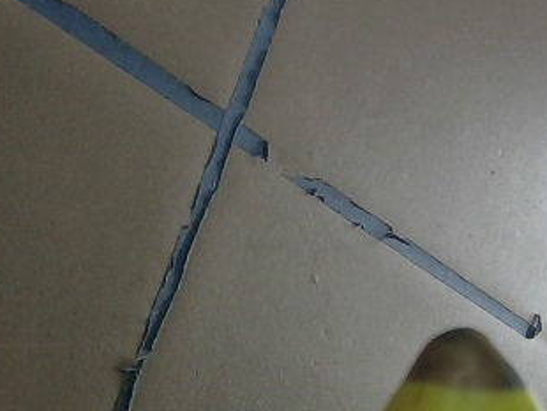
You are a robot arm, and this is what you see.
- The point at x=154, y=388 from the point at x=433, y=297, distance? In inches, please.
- My estimate is 8in.
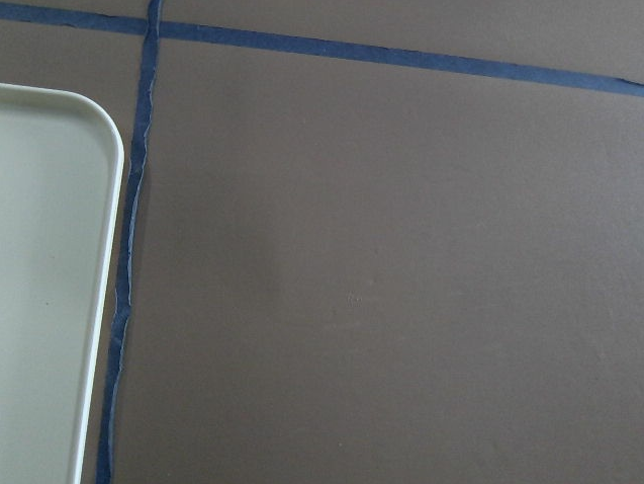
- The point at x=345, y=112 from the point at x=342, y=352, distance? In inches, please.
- My estimate is 6in.
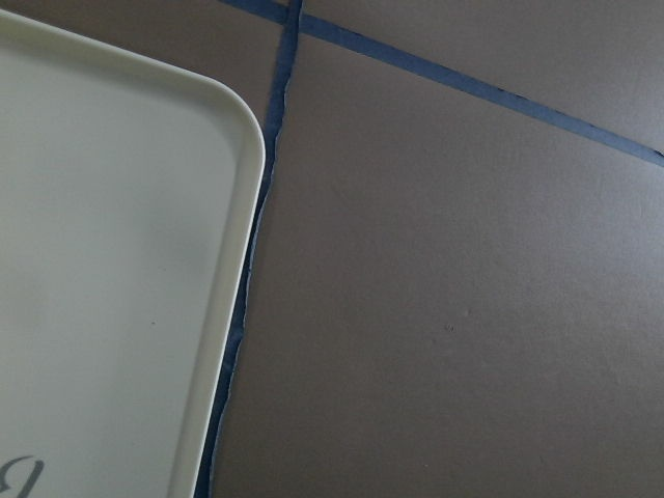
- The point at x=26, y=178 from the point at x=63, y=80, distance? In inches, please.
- My estimate is 2in.
